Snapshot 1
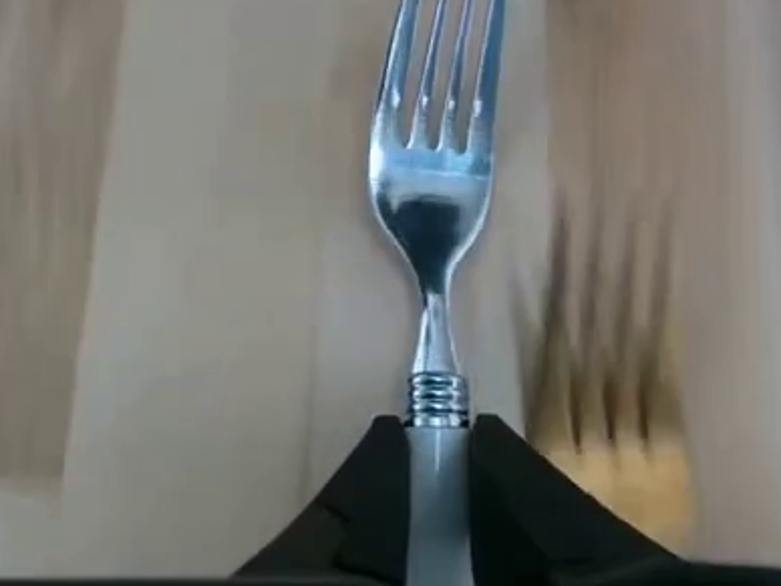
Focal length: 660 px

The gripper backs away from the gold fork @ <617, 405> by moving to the left.
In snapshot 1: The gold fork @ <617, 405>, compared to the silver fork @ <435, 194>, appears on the right side in the image.
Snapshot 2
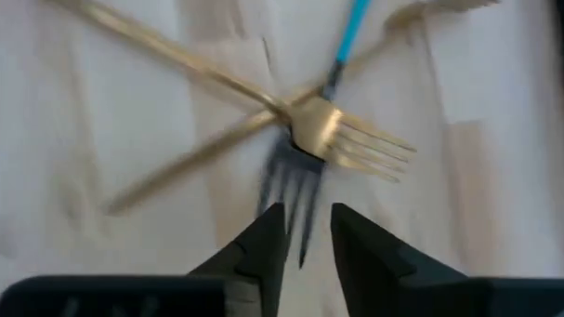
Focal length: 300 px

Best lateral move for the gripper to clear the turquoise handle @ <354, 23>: left.
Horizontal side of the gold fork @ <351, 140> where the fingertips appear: left
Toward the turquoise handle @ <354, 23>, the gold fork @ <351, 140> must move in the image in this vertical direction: up.
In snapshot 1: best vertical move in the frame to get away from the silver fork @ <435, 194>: down
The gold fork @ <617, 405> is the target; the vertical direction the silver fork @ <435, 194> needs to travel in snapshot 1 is down.
